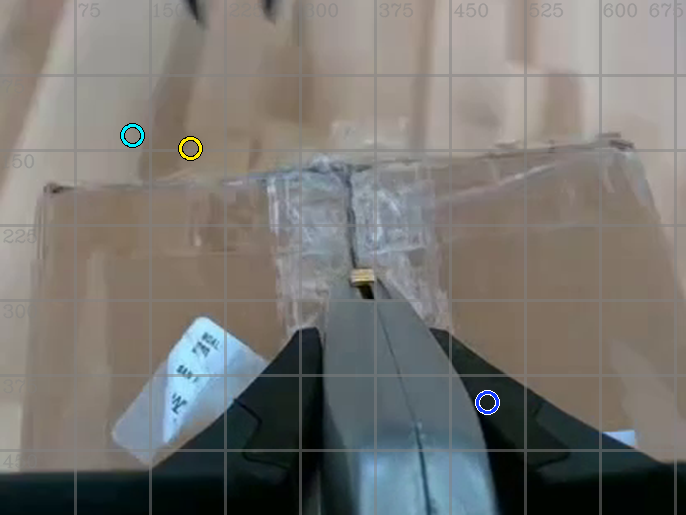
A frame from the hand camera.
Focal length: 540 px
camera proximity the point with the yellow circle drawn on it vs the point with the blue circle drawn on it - The point with the blue circle drawn on it.
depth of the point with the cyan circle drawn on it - 11.1 inches.
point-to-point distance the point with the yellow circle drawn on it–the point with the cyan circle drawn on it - 1.3 inches.
